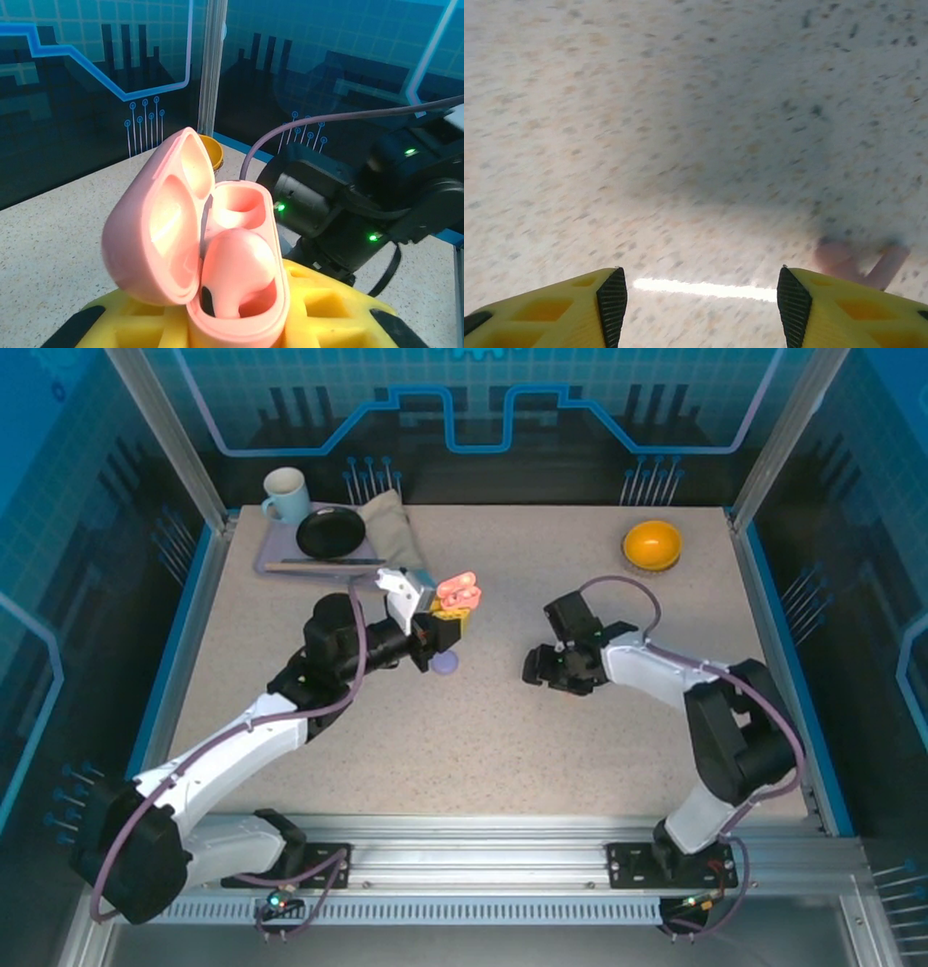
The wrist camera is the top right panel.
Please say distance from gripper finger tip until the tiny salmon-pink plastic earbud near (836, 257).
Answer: 54 millimetres
